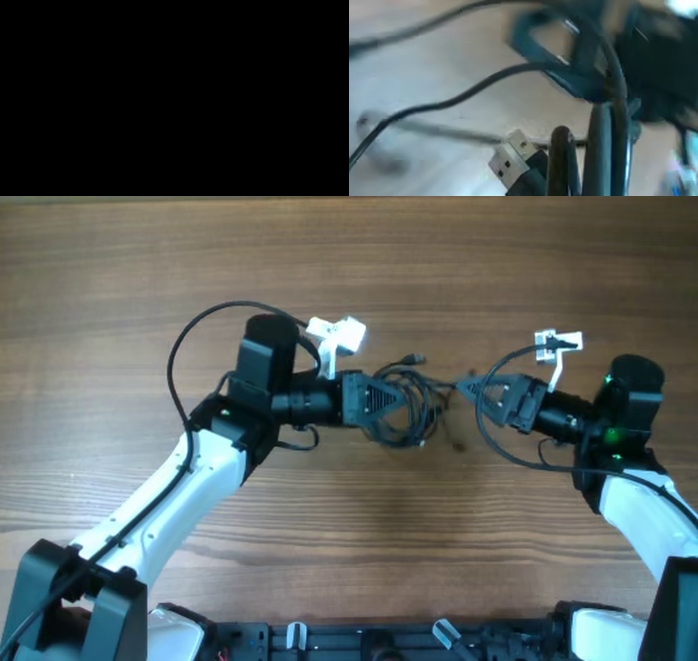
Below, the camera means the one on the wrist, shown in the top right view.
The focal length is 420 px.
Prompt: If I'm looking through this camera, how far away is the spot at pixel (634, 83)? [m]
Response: Maybe 0.233 m.

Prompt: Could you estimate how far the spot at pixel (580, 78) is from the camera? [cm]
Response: Estimated at 23.8 cm.

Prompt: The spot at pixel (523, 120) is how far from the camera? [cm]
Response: I'd say 42.2 cm.

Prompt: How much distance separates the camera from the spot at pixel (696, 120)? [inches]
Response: It's roughly 8.5 in from the lens.

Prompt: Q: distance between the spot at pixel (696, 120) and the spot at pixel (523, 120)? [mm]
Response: Around 227 mm, point to point.

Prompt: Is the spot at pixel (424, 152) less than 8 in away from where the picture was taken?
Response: no

